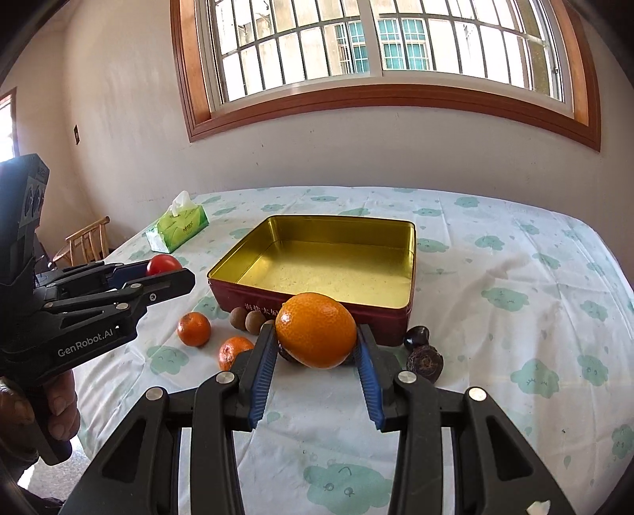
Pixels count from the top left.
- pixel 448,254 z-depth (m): 0.332
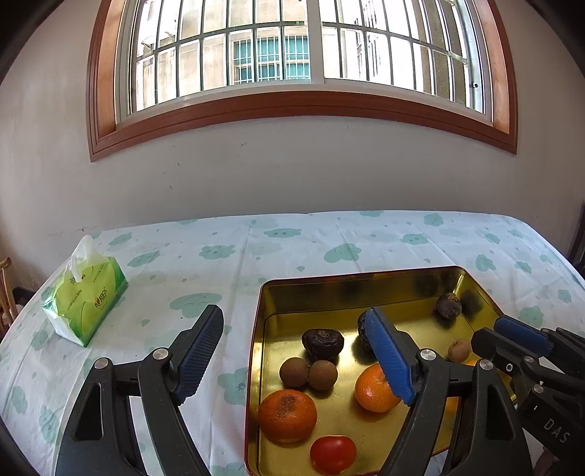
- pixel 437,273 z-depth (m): 0.222
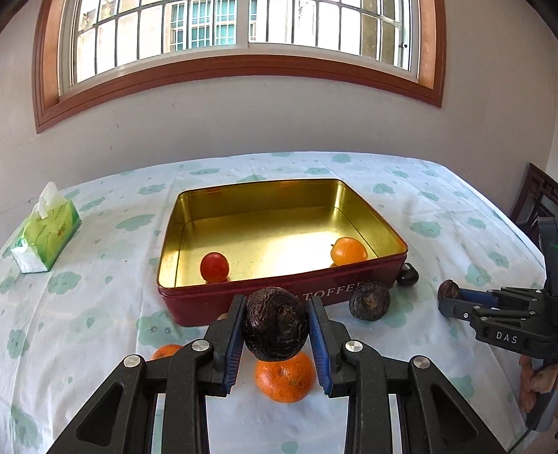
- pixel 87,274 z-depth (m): 0.222
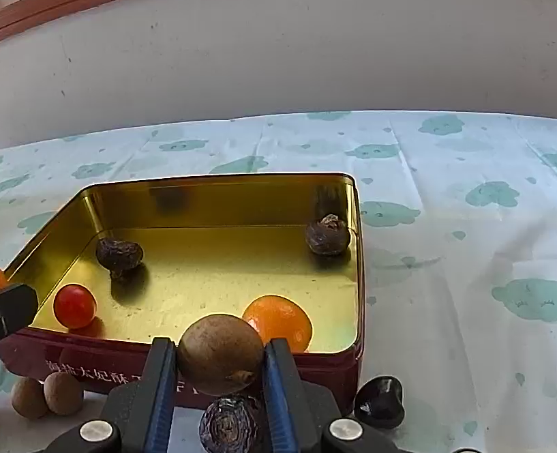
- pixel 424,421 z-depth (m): 0.191
